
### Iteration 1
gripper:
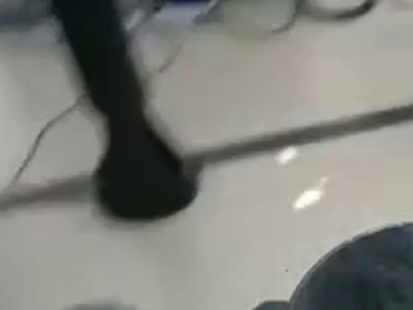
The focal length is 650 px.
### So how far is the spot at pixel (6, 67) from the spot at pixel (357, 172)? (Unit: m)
1.19

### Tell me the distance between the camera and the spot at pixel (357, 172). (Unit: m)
1.62

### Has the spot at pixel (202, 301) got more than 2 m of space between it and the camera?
No.

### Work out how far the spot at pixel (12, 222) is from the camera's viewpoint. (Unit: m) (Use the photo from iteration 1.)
1.69


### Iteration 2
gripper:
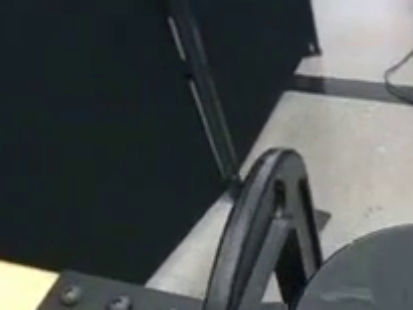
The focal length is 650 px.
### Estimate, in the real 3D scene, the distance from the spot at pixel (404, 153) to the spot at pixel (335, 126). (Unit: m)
0.18


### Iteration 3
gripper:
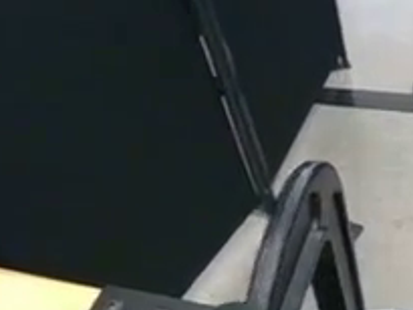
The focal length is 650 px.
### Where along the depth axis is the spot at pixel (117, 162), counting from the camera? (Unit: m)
1.08

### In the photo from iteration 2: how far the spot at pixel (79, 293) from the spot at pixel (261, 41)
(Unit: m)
1.24

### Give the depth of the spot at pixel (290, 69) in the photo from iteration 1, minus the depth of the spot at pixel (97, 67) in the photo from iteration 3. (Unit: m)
0.97


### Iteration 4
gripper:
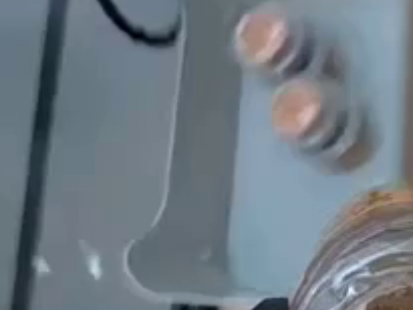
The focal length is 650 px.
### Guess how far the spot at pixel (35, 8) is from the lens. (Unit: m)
1.91

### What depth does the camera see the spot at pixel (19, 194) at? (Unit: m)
1.81

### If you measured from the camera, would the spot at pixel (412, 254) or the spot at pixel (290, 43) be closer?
spot at pixel (412, 254)

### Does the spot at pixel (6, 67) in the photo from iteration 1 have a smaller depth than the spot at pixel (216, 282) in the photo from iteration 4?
No.

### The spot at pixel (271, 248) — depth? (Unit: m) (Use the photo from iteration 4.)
0.37

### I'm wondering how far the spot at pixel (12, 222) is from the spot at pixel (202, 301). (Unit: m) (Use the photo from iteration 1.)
0.55

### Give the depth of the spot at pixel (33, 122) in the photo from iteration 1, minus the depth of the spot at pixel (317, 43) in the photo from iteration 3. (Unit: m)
0.47

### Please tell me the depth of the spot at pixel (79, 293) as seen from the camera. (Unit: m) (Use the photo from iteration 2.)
0.23

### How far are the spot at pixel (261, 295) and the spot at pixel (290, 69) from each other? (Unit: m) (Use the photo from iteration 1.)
0.83

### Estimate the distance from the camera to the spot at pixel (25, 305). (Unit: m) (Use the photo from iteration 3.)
0.28

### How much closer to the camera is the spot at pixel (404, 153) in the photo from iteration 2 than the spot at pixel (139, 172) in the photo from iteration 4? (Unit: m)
0.22

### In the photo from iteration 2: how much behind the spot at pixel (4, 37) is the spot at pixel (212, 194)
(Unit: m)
0.47

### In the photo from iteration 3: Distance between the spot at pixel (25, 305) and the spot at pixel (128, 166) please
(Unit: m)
0.82

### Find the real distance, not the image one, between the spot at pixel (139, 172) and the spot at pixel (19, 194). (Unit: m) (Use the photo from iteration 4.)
0.39

